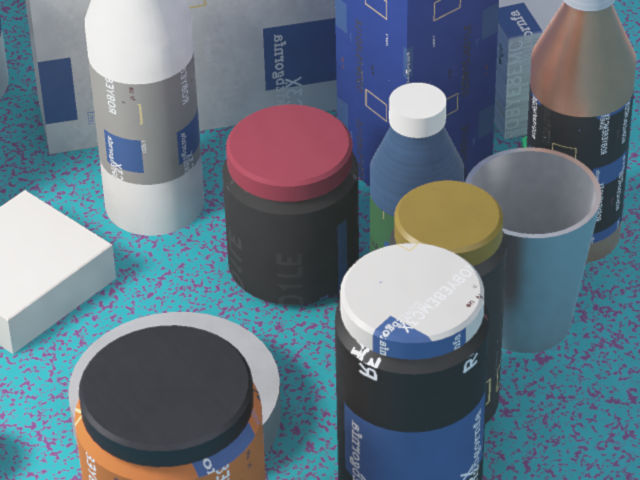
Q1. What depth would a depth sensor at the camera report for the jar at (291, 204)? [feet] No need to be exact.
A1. 4

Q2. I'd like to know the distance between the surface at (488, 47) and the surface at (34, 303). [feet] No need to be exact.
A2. 1

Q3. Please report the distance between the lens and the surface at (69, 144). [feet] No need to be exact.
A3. 5

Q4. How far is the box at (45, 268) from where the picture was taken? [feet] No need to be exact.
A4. 4

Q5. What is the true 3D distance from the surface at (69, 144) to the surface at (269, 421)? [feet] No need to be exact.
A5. 1

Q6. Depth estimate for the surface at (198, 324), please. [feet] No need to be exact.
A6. 4

